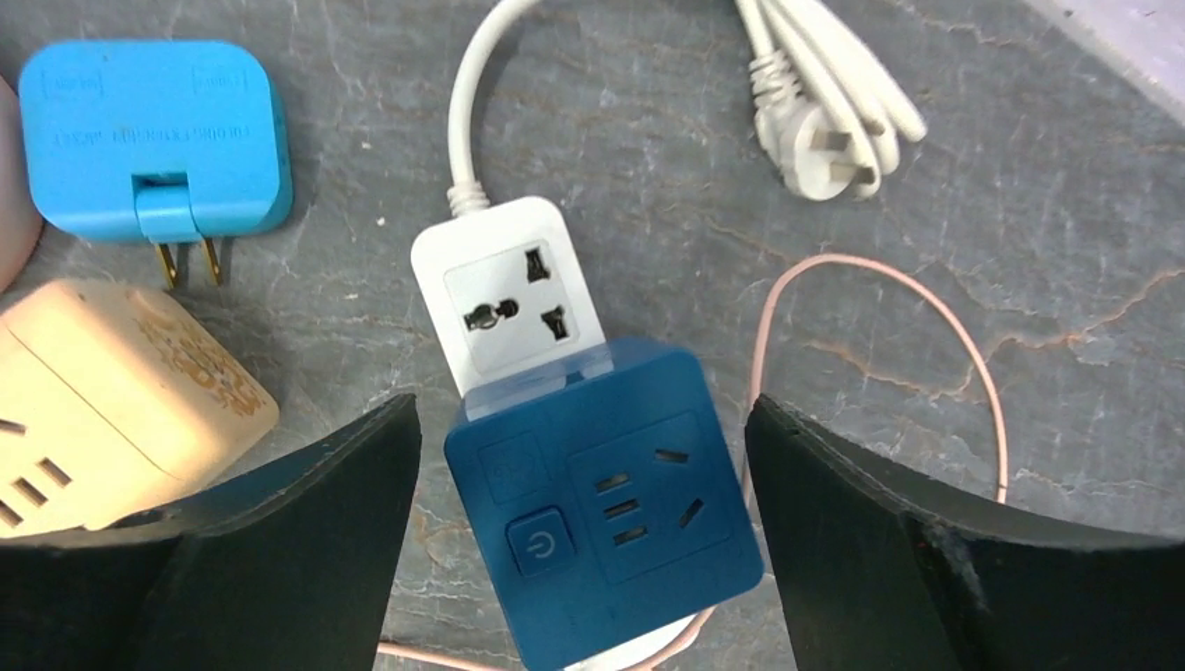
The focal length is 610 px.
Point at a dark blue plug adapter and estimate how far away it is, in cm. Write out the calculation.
Pixel: (586, 448)
Edge pixels: (478, 543), (727, 451)
Apparent size = √((727 − 478)² + (543 − 451)²) = 265 px
True size ≈ 5.8 cm
Distance = focal length × true size / apparent size = 610 × 5.8 / 265 = 13.4 cm
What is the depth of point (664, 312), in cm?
23.0
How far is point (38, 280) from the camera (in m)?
0.183
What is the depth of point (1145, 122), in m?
0.283
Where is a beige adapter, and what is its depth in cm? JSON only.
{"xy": [133, 408], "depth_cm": 13.9}
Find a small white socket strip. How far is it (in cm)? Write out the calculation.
Pixel: (495, 264)
Edge pixels: (431, 316), (579, 264)
Apparent size = √((579 − 431)² + (316 − 264)²) = 157 px
True size ≈ 4.8 cm
Distance = focal length × true size / apparent size = 610 × 4.8 / 157 = 18.6 cm
